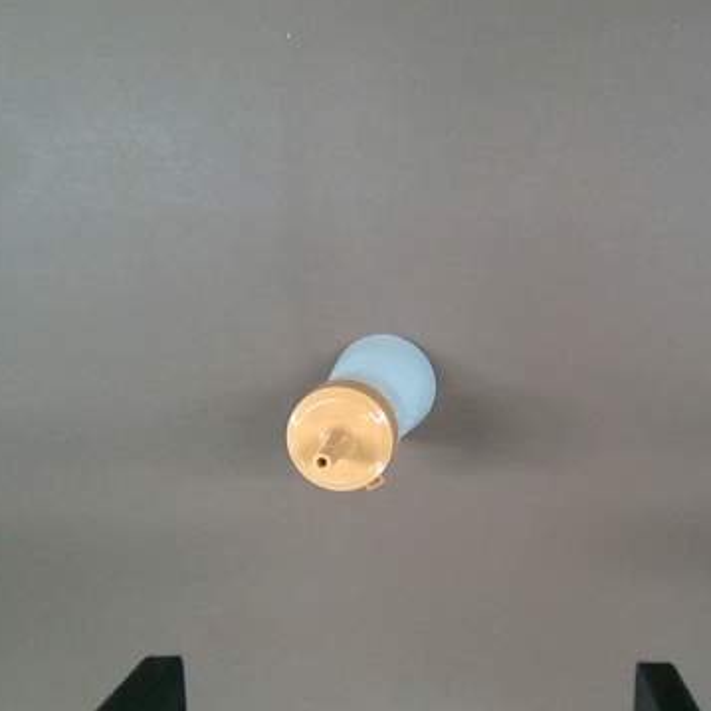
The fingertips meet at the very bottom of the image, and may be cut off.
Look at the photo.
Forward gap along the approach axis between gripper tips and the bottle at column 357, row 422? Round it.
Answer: 8 in
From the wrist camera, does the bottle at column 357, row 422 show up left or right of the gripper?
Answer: left
